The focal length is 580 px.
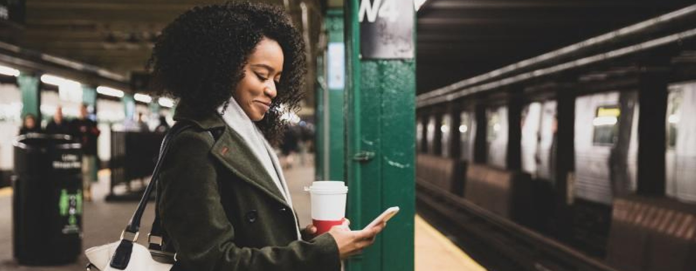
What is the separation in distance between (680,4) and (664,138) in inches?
81.1

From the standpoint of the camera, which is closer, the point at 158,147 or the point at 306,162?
the point at 158,147

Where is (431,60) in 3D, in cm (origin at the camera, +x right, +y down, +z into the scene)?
(217, -196, 1502)

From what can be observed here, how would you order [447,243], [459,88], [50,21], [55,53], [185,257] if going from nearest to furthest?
[185,257] < [447,243] < [50,21] < [55,53] < [459,88]

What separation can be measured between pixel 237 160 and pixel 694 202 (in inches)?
278

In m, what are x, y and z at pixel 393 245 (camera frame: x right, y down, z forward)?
(0.29, 0.70, 3.67)

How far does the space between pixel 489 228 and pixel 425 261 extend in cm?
730

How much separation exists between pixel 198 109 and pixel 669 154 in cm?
1081

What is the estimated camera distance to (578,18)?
9695mm

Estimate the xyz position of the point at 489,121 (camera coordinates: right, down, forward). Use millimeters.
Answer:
(4670, -449, 19061)

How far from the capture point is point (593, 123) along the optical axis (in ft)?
42.1

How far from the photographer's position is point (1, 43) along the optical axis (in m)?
11.4

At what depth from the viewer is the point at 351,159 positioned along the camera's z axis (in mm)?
3687

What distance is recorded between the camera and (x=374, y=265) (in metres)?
3.70

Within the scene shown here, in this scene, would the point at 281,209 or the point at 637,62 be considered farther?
the point at 637,62

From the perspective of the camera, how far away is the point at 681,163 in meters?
10.0

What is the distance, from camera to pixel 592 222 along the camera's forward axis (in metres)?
12.4

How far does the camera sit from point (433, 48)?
13.0m

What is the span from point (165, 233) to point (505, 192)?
40.8ft

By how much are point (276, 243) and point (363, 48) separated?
2141mm

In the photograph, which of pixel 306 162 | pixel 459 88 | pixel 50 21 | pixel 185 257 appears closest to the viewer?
pixel 185 257

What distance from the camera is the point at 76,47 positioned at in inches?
557

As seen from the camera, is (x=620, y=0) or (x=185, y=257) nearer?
(x=185, y=257)
